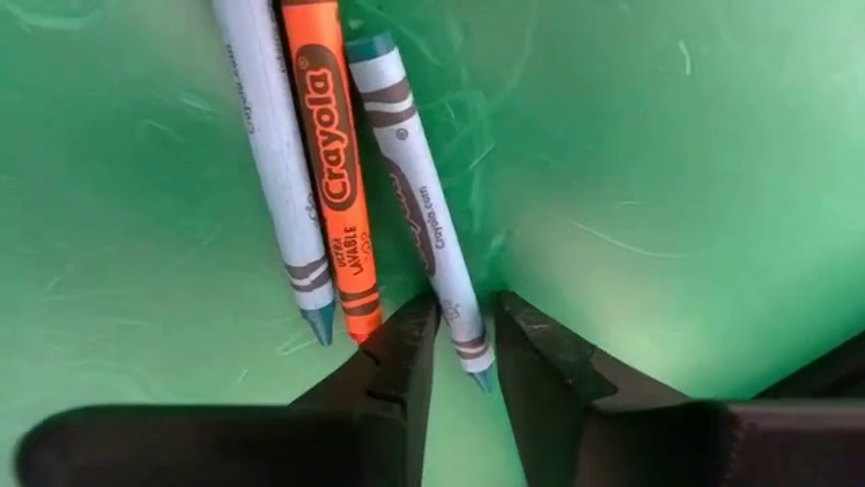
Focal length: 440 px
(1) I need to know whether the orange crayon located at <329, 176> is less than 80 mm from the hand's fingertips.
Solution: Yep
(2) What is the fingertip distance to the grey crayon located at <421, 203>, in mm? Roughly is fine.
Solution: Approximately 35 mm
